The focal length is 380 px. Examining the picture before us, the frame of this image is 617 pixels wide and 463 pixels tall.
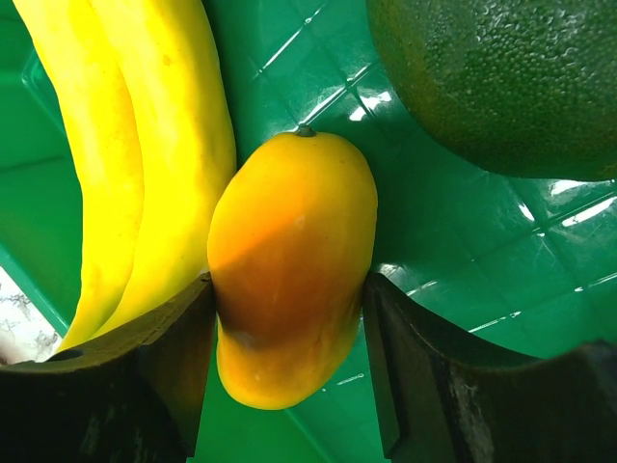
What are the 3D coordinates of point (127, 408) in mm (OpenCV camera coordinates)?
(-34, 32, 68)

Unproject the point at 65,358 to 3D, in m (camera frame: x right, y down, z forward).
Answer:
(-0.047, 0.024, 0.072)

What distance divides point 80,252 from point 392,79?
0.157 metres

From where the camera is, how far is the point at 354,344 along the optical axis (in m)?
0.183

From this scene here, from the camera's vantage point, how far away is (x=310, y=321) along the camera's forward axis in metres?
0.125

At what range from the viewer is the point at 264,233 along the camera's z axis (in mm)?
115

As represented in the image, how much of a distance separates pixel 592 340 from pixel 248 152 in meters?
0.157

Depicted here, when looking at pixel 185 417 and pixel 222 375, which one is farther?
pixel 222 375

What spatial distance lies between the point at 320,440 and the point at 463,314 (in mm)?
117

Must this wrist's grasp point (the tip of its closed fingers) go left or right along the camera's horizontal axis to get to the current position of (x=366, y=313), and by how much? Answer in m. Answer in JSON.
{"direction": "right", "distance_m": 0.026}

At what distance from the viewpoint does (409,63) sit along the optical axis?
0.084 meters

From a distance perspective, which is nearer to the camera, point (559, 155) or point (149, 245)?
point (559, 155)

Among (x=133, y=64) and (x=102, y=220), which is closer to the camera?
(x=133, y=64)

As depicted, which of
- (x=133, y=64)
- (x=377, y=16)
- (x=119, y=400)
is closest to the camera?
(x=119, y=400)

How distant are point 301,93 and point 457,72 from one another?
82mm

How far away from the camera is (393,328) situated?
9.7 cm

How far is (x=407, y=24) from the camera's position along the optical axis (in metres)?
0.080

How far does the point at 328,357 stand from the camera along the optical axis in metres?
0.138

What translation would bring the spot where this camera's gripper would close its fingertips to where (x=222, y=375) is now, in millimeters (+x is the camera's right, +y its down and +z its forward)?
(-30, 37, 0)

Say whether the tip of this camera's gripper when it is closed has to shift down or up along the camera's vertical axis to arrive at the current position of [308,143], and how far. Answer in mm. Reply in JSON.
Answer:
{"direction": "up", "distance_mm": 49}

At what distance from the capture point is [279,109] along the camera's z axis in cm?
15.3

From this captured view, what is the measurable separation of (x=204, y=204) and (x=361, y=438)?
0.498ft

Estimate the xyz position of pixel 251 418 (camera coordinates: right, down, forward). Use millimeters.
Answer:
(-31, 96, 195)

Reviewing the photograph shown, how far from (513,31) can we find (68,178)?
199 mm

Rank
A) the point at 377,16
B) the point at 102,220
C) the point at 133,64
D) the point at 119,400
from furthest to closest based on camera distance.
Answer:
1. the point at 102,220
2. the point at 133,64
3. the point at 377,16
4. the point at 119,400

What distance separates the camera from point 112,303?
0.151 m

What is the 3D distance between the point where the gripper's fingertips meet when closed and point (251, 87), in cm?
8.2
